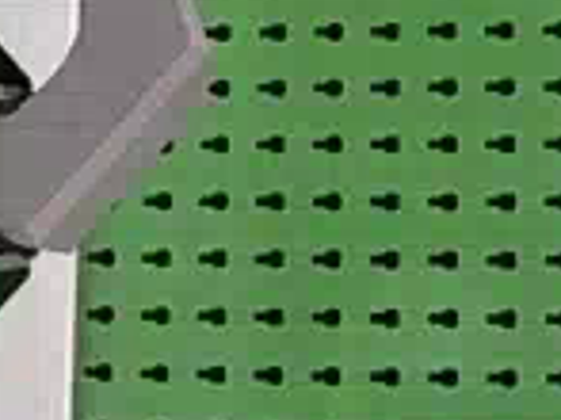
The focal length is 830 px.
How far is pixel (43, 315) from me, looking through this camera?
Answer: 28.8 inches
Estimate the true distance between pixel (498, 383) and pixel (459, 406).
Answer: 1.5 inches
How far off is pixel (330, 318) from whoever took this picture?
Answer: 29.6 inches
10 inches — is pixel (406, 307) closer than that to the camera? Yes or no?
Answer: no
